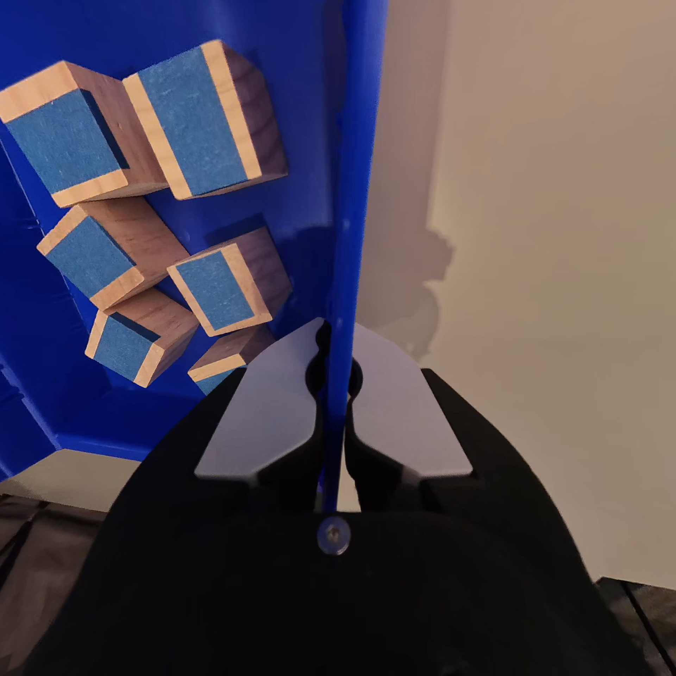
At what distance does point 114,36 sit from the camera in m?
0.120

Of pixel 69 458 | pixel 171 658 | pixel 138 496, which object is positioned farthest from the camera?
pixel 69 458

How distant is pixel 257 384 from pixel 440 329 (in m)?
0.122

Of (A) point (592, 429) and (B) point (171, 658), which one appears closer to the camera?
(B) point (171, 658)

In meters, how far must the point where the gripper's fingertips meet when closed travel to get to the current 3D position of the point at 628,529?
0.322

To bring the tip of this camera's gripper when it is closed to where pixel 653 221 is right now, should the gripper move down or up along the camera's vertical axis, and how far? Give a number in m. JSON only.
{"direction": "up", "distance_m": 0.047}

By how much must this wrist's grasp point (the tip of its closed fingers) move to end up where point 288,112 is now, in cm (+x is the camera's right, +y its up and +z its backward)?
(-2.0, 9.2, 2.2)

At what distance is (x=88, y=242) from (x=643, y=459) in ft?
1.192

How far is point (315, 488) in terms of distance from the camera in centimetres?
11.7

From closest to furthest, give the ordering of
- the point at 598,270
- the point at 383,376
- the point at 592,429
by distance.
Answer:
1. the point at 383,376
2. the point at 598,270
3. the point at 592,429

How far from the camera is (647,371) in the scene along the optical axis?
16.8 cm

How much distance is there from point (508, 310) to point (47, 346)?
0.937 ft

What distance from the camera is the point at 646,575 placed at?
0.935 ft

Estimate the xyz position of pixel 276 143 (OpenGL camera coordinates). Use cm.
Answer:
(-2.6, 8.3, -12.2)

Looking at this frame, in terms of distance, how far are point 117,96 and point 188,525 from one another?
0.154 metres

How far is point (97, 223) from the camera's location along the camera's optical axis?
0.406 feet

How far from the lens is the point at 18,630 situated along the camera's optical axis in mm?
311

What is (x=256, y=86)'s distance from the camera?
0.109 meters

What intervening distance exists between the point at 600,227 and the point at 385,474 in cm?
15.7

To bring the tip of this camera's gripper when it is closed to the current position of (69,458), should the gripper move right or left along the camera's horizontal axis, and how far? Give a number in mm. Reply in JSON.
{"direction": "left", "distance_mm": 291}

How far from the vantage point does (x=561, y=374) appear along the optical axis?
177 mm

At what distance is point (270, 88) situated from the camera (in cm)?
12.0

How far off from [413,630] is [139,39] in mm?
207

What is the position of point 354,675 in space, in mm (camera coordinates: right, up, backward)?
(2, -44, -37)

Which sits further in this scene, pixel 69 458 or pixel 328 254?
pixel 69 458

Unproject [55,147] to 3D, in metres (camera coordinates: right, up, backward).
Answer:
(-0.108, 0.073, -0.109)

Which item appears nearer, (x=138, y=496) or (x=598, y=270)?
(x=138, y=496)
